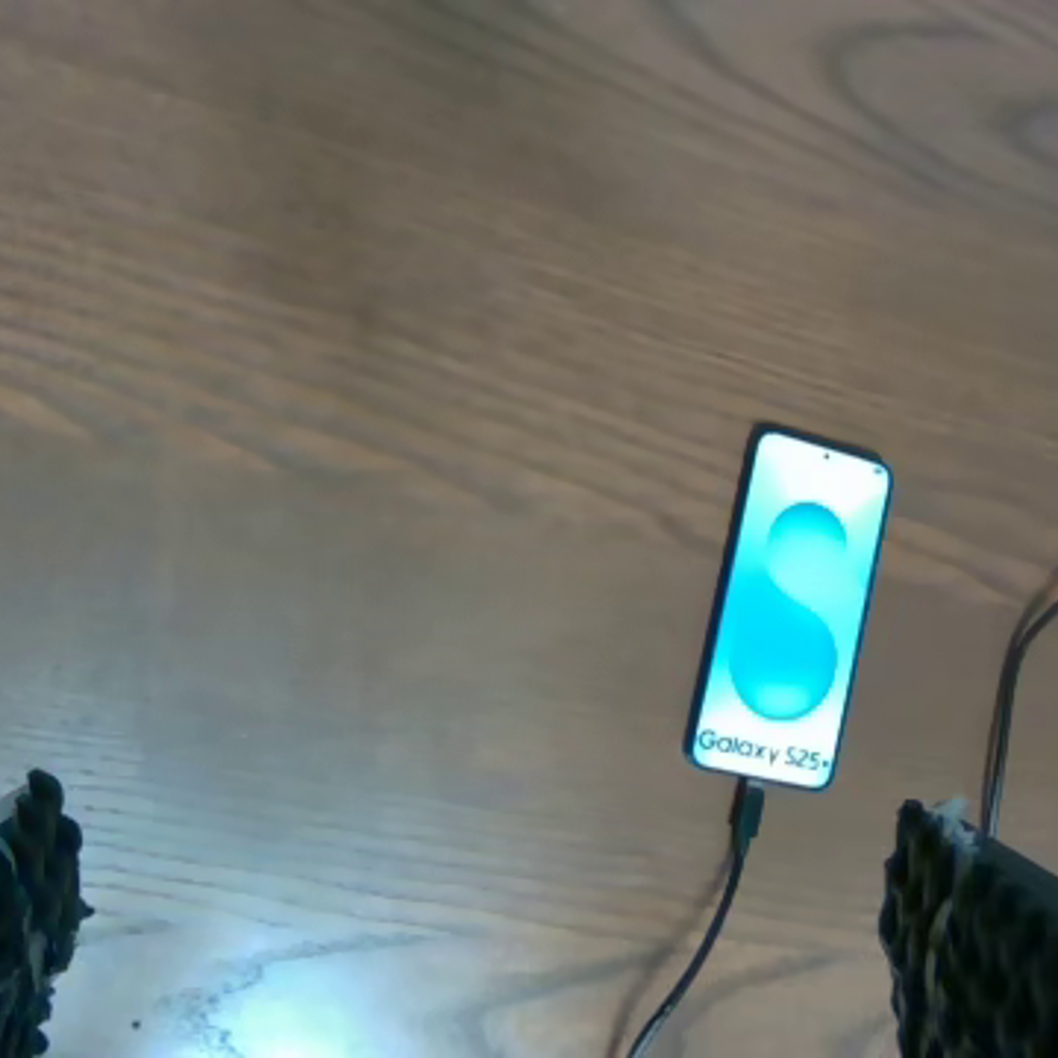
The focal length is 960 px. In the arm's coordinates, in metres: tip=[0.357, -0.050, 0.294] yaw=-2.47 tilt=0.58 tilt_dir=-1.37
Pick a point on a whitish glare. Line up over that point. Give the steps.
Whitish glare: at (213, 1003)
Spot straight below the gripper: (270, 652)
Offset right in the image ≈ -0.019 m
Offset up in the image ≈ -0.140 m
Image right, in the arm's axes = (cos(yaw), sin(yaw)) = (cos(-2.47), sin(-2.47)) = (-0.783, -0.622)
Image up, in the arm's axes = (-sin(yaw), cos(yaw)) = (0.622, -0.783)
Move = offset right × image right + offset up × image up = -0.019 × (-0.783, -0.622) + (-0.140) × (0.622, -0.783) = (-0.072, 0.121) m
Target = tip + move = (0.357, -0.050) + (-0.072, 0.121) = (0.285, 0.071) m
Length of the move = √((-0.072)² + 0.121²) = 0.141 m
Lined up to begin with (within 0.02 m)? 0.141 ≥ 0.02, so no
